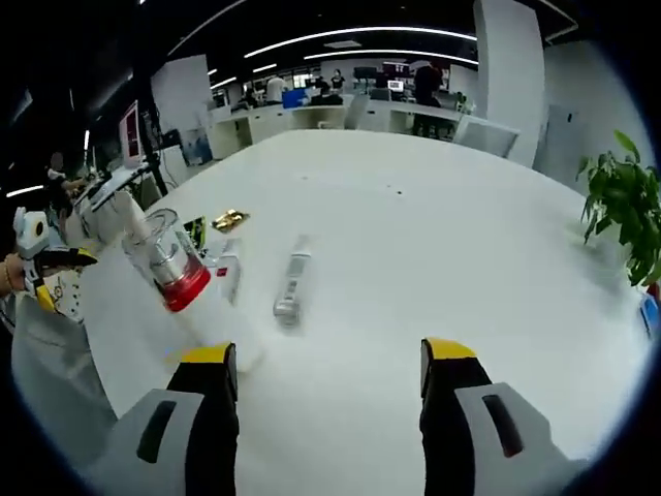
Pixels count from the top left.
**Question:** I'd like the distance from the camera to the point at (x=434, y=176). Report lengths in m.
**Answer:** 0.489

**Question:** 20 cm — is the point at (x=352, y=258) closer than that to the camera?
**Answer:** No

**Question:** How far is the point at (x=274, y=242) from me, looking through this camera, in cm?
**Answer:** 34.0

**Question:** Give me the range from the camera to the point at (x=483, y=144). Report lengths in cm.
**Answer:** 78.2

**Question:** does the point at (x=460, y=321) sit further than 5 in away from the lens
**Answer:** Yes

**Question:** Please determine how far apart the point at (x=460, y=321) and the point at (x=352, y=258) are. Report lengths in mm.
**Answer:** 164

